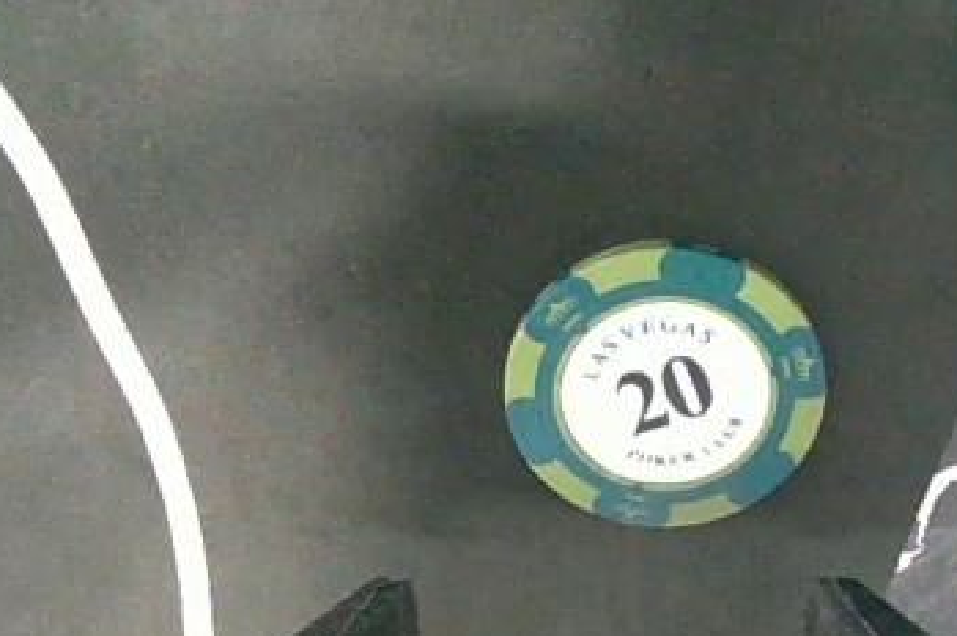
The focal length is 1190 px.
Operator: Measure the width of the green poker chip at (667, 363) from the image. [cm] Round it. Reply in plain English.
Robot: Around 4 cm, I'd say.
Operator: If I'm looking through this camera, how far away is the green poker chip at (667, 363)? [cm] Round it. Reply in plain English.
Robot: The camera is 15 cm from the green poker chip at (667, 363).
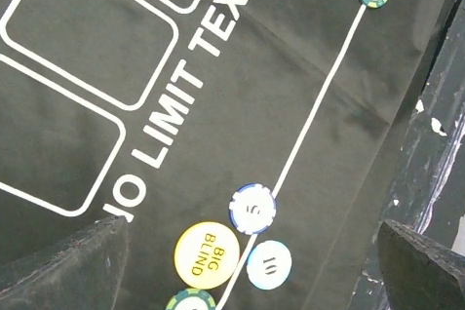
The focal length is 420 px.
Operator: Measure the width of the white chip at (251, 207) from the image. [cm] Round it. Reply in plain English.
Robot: Around 4 cm, I'd say.
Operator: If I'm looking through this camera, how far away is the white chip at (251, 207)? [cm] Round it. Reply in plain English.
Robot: The camera is 33 cm from the white chip at (251, 207).
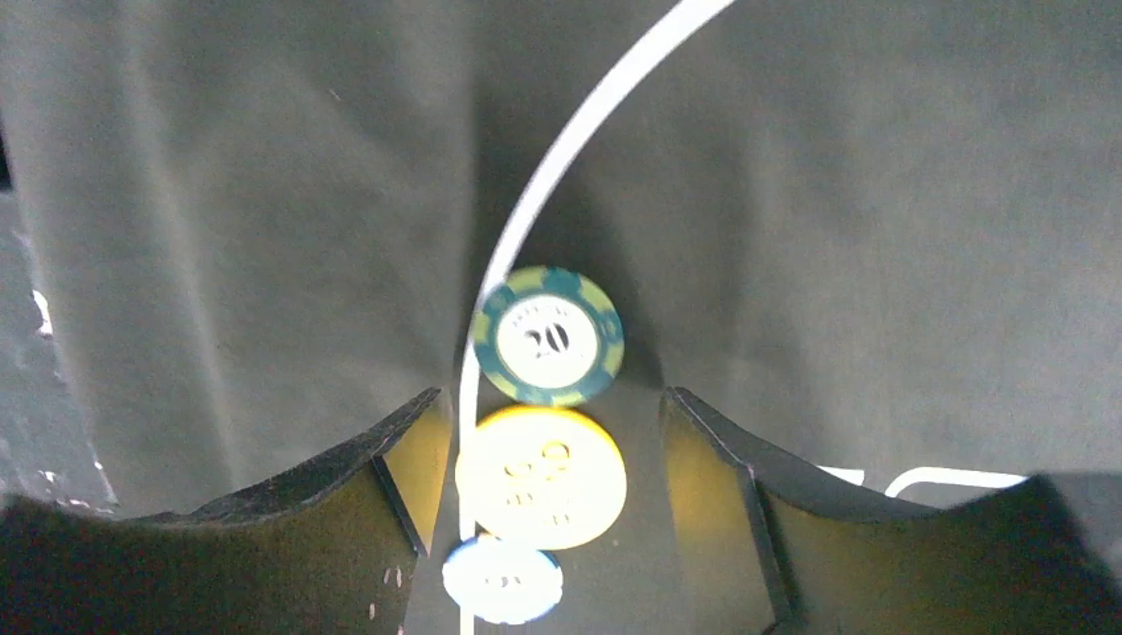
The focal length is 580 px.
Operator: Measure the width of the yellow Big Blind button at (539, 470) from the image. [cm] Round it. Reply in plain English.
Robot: Around 5 cm, I'd say.
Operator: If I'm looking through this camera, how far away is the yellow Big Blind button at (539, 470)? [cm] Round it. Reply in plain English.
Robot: The camera is 17 cm from the yellow Big Blind button at (539, 470).
